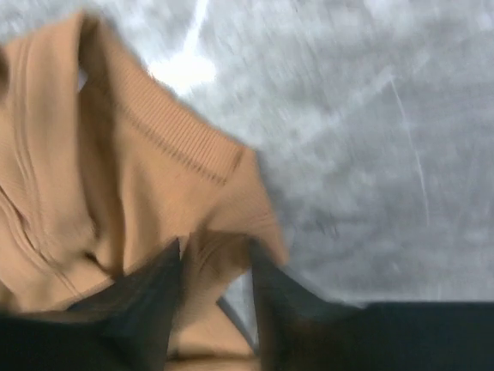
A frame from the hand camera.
Operator: From fingertips to the tan cloth @ (69,184), what's the distance? (in cm) Format: JSON
Robot: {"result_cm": 7}
